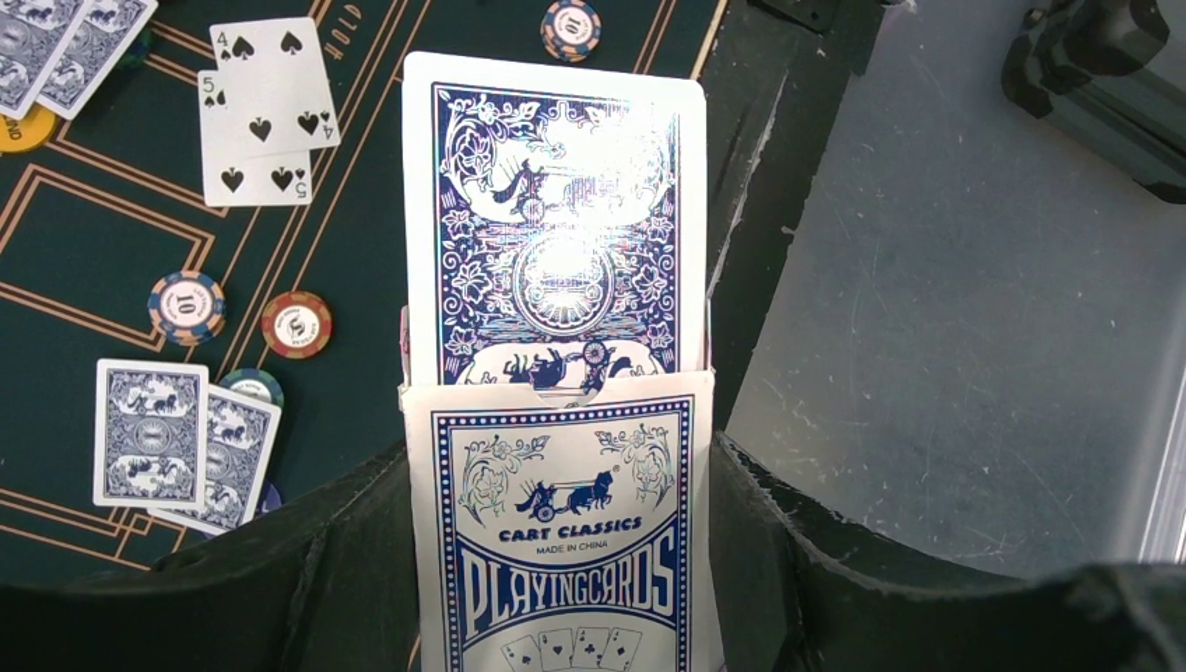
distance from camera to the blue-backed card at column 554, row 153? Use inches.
4.8 inches
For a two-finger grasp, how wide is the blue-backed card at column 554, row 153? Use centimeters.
6.2 centimeters
